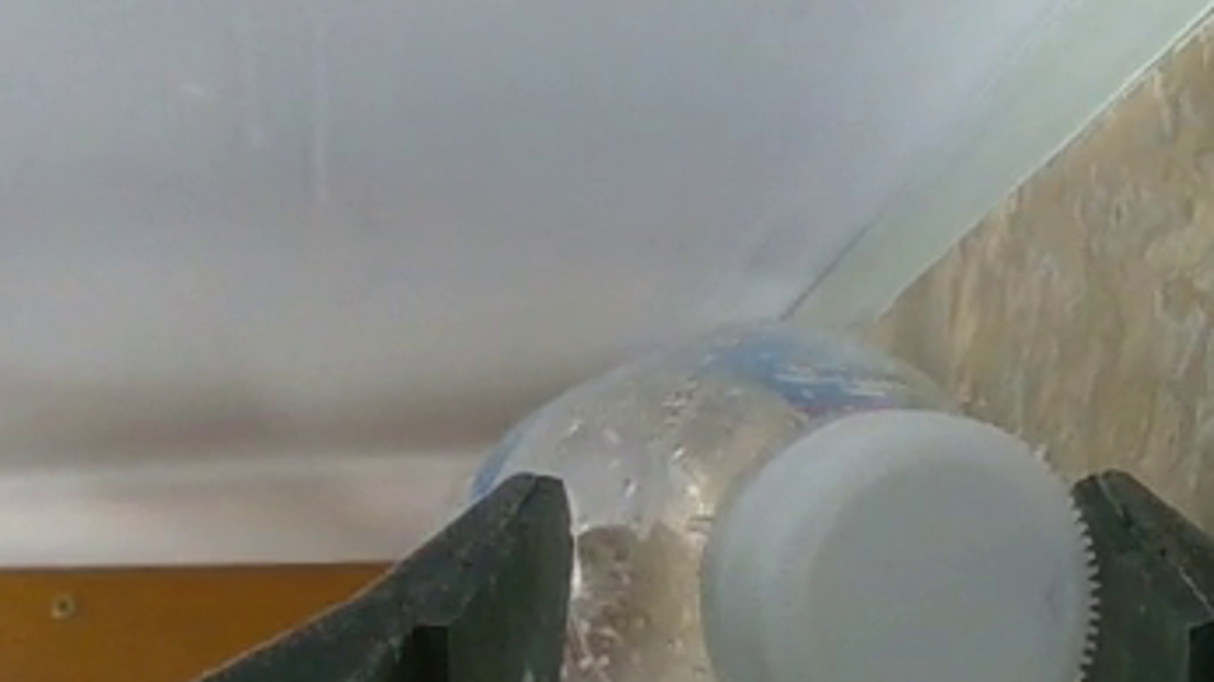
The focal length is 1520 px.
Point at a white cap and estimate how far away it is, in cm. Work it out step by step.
Pixel: (897, 557)
Endpoints: (704, 596), (1089, 596)
Size in pixels = 1089 − 704 = 385 px
Actual size ≈ 3.3 cm
Depth = focal length × actual size / size in pixels = 1520 × 3.3 / 385 = 13.0 cm
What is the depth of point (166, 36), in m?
0.202
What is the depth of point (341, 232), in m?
0.272
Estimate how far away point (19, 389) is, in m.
0.337
